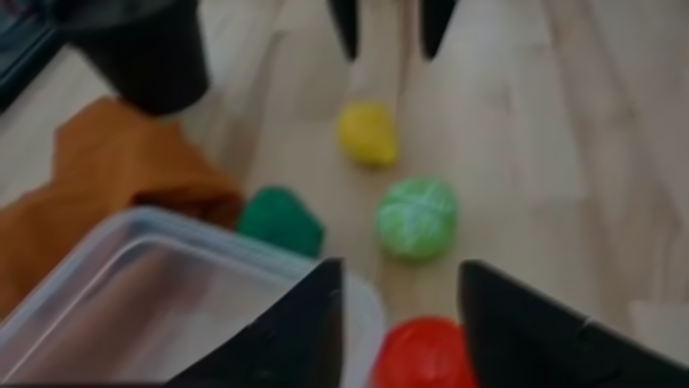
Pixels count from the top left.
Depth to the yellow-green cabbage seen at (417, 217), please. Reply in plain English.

The camera is 290 mm from the yellow-green cabbage seen at (417, 217).

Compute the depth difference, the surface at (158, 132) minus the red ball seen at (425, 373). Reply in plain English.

Roughly 125 mm farther from the camera.

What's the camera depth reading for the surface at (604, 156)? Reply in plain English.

Somewhere near 353 mm.

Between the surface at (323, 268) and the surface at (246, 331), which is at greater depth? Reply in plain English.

That's the surface at (323, 268).

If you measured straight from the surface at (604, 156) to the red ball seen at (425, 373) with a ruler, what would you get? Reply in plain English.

~225 mm

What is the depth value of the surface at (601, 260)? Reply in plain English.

Maybe 296 mm.

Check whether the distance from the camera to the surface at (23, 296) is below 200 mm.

No

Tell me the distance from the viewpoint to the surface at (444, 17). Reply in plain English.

The surface at (444, 17) sits about 301 mm away.

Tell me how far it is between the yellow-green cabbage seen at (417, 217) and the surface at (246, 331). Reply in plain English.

My estimate is 224 mm.

